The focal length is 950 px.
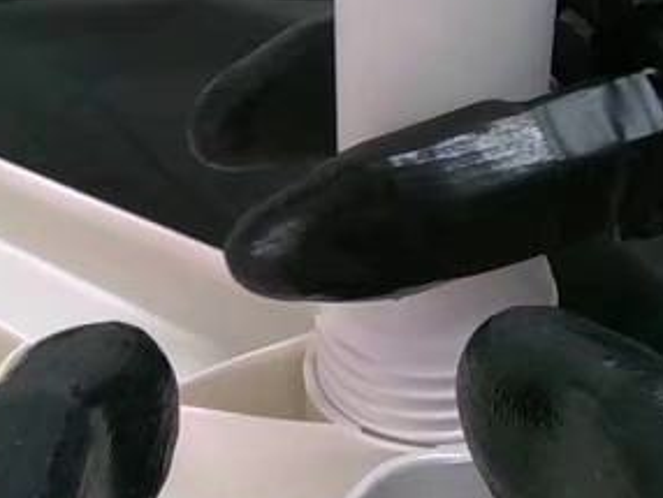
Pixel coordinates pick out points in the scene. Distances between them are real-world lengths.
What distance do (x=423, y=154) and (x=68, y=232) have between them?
0.398ft

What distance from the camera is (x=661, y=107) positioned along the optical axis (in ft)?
0.455

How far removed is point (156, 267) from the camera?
0.210 m

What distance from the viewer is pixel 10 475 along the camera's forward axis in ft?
0.210

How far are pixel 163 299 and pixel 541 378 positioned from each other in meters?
0.137

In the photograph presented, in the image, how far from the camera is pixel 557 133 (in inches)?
5.27

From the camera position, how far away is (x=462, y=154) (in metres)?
0.131

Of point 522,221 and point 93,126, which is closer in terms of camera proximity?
point 522,221

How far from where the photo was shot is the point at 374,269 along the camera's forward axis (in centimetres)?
13.2

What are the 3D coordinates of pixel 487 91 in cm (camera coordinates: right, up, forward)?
(2.3, 2.4, 14.7)

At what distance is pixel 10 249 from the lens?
23.9 centimetres

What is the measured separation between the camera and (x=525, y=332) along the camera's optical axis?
9.4cm

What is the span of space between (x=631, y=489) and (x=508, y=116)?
0.249 feet

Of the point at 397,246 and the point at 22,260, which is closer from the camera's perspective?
the point at 397,246

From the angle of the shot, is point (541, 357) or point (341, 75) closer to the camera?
point (541, 357)

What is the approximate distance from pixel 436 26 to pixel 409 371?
5.5 cm

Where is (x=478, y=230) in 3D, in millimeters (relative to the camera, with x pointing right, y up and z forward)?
(20, 2, 132)

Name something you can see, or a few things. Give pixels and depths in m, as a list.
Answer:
- threaded collar (418,378): 0.158 m
